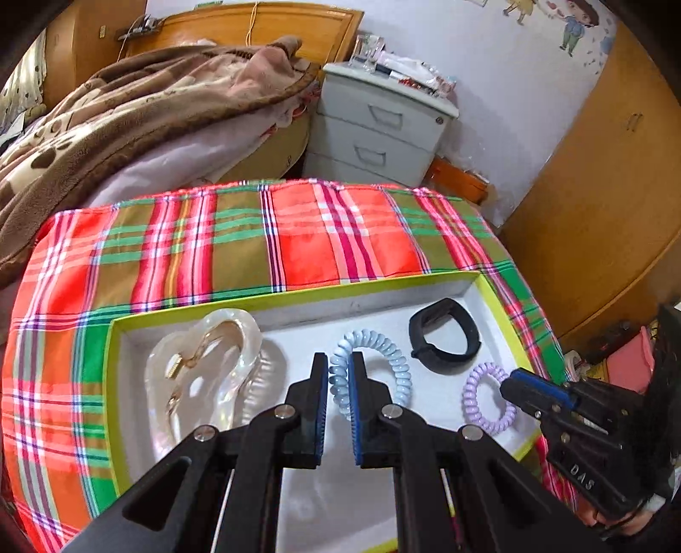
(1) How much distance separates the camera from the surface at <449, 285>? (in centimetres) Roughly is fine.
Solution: 21 centimetres
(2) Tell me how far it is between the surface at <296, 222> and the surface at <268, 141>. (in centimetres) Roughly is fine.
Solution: 50 centimetres
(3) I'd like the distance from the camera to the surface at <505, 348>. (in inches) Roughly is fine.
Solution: 7 inches
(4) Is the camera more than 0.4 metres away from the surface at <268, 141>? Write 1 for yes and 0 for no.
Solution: 1
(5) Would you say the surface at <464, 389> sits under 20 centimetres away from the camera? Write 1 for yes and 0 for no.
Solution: 1
